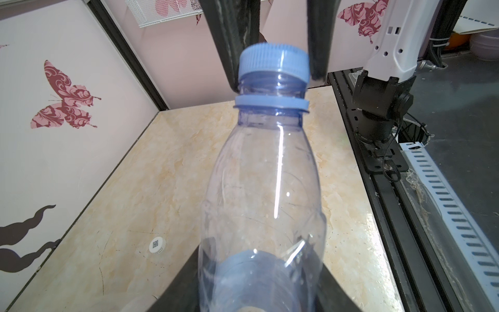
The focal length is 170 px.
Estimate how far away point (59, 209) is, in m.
0.467
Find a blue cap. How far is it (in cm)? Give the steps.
Location: (284, 59)
Edge pixels: (239, 58), (309, 65)
Span in pixels = sqrt((309 - 239)^2 + (65 - 58)^2) = 70 px
Physical span: about 2.8 cm
Depth = focal length * physical span / span in pixels = 170 * 2.8 / 70 = 6.8 cm
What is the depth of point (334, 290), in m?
0.061
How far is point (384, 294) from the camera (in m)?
0.238
